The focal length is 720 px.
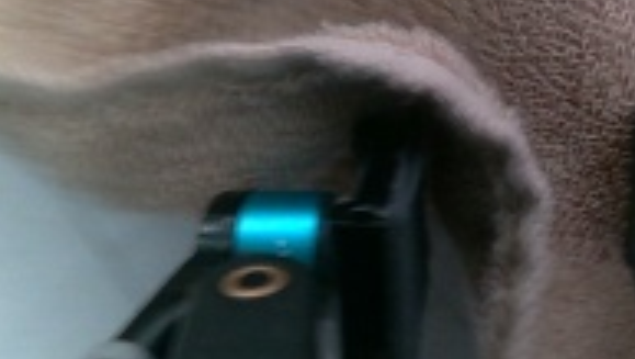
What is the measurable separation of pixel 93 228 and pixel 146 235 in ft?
0.05

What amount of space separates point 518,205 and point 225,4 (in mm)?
59

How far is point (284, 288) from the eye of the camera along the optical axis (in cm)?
7.1

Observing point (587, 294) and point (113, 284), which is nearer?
point (587, 294)

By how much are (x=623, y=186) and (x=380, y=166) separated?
44 mm

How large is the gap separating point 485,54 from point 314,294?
58mm

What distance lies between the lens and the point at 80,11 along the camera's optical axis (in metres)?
0.12

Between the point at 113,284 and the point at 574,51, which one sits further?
the point at 113,284

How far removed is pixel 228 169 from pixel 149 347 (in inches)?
1.71

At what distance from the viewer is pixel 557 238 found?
0.11 m

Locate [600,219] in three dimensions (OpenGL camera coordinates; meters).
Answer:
(0.044, -0.006, -0.107)

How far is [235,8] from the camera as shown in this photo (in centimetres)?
12.2

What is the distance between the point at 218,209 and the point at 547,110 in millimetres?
55

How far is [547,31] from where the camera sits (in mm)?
109

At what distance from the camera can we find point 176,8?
4.79 inches

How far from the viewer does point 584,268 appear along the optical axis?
105 millimetres

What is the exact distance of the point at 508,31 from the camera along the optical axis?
11.1cm

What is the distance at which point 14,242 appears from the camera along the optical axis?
14.5 cm

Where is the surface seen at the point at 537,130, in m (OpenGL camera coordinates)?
(0.035, 0.008, -0.110)

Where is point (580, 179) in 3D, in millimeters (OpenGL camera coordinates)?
(41, 0, -108)
